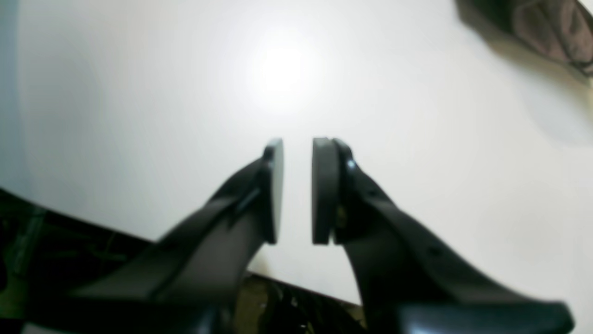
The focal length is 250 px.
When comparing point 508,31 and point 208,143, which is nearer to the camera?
point 208,143

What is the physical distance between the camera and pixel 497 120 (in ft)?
0.864

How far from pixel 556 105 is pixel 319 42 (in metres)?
0.286

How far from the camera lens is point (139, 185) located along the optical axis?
184 mm

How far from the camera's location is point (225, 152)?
20.1 centimetres

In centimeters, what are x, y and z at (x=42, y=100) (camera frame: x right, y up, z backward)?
(-18.7, 5.0, -17.9)

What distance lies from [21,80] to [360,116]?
0.263 metres

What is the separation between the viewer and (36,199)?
0.554ft

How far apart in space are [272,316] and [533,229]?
2.786 ft

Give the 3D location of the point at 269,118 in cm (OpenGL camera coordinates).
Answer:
(-2.7, 4.3, -21.3)

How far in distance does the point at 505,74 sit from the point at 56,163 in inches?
16.69

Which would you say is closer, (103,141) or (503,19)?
(103,141)

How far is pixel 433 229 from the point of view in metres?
0.228

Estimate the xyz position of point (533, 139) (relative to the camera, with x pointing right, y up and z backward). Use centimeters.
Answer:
(25.2, 3.3, -27.0)

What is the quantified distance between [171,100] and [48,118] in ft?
0.276

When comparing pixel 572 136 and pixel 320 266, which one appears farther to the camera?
pixel 572 136

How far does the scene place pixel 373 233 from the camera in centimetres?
7.7

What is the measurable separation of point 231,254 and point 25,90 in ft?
0.722

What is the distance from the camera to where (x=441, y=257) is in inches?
2.34

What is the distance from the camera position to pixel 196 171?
194 mm

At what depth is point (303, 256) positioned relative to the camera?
202mm
